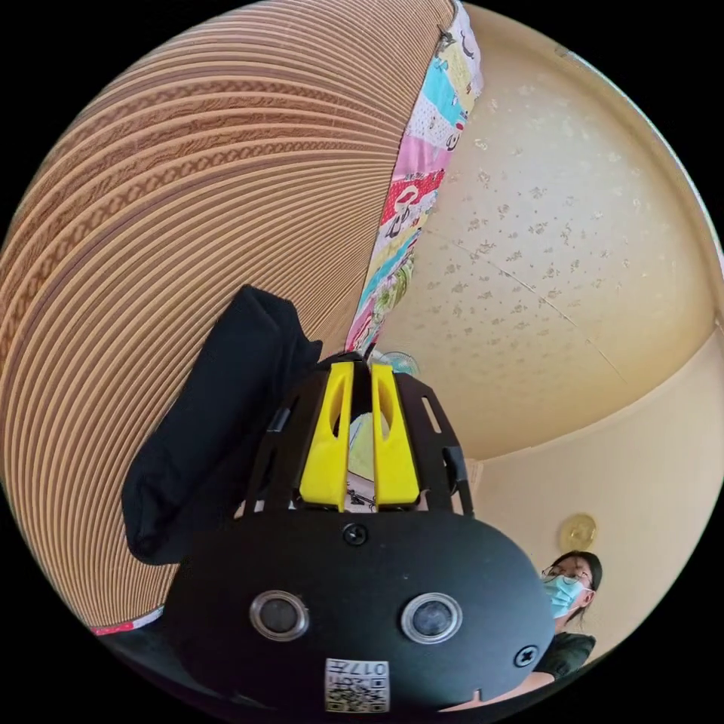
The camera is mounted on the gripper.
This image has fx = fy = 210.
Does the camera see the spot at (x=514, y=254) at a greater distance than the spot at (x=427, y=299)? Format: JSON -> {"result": false}
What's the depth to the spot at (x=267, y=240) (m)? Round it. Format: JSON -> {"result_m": 0.2}
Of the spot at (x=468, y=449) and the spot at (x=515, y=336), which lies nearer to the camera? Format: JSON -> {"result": "spot at (x=515, y=336)"}
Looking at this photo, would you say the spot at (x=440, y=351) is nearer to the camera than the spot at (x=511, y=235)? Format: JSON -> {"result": false}
